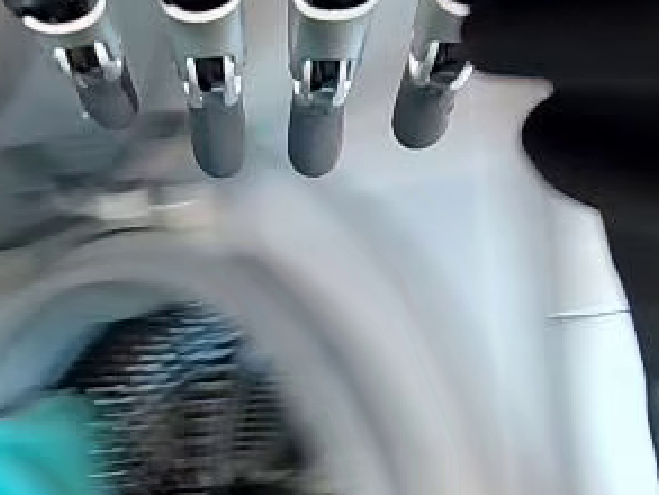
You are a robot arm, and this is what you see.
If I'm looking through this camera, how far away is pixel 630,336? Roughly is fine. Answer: 0.23 m
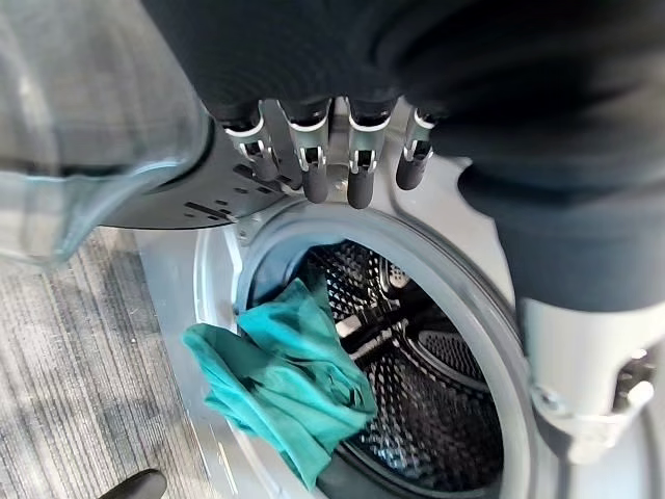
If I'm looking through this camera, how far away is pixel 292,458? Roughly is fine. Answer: 0.33 m
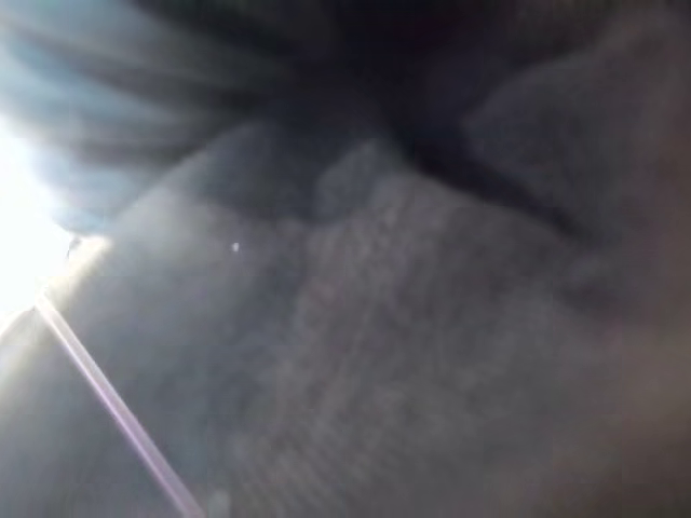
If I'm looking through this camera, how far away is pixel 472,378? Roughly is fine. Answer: 0.07 m
